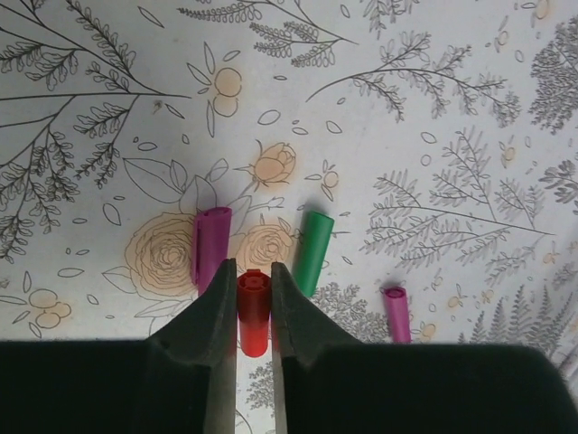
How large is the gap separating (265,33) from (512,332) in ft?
0.944

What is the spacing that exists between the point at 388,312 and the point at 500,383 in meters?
0.198

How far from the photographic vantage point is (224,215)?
0.154m

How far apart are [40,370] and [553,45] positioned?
0.258 m

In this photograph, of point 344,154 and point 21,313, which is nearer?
point 21,313

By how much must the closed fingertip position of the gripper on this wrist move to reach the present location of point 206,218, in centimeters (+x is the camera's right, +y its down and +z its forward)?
(-2.1, -2.0, 0.2)

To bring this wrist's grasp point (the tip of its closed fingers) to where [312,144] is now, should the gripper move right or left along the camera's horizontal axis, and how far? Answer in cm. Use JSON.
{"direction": "right", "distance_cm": 2.1}

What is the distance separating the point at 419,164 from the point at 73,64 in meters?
0.157

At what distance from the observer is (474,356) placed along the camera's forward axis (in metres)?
0.034

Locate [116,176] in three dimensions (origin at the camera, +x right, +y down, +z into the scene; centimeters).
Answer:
(-6.2, -1.5, 13.6)

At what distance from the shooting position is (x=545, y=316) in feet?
1.046

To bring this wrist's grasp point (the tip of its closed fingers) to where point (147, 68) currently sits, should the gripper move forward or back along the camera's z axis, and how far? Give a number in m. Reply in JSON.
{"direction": "back", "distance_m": 0.020}

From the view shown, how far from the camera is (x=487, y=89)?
7.90 inches

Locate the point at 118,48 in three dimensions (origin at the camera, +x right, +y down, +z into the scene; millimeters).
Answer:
(-55, -55, 122)

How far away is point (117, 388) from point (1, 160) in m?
0.122

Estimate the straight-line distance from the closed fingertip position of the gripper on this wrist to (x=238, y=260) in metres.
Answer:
0.026

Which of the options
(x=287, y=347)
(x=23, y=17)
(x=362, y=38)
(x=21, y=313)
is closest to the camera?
(x=287, y=347)

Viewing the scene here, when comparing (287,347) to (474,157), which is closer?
(287,347)

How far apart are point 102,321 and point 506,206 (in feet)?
0.760

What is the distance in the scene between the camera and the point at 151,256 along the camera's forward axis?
15.3 cm

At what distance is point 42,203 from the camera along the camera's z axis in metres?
0.129

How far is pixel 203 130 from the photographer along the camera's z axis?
0.474ft

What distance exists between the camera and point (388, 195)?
7.77 inches

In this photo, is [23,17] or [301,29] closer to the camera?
[23,17]

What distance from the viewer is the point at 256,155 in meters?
0.158

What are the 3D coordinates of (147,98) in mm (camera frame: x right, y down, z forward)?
(-49, -41, 132)

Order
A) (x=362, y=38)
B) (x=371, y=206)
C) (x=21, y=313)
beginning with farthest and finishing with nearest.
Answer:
(x=371, y=206) > (x=362, y=38) > (x=21, y=313)
